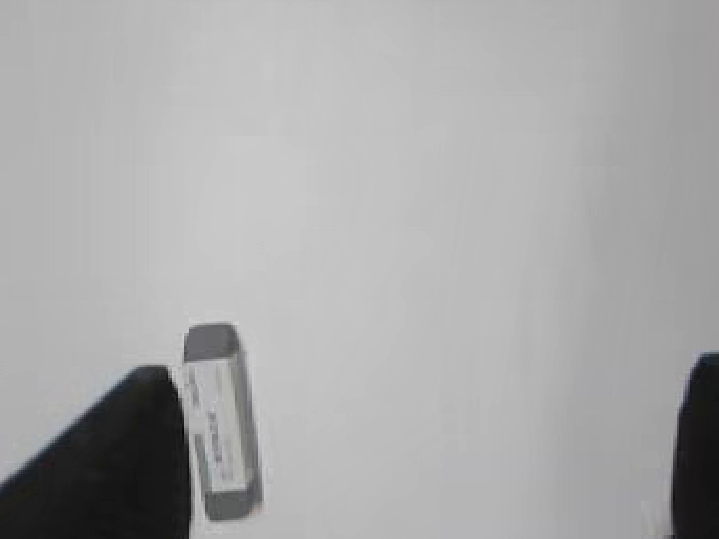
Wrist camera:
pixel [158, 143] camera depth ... 13.3 inches
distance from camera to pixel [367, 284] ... 13.1 inches
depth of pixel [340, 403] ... 13.5 inches
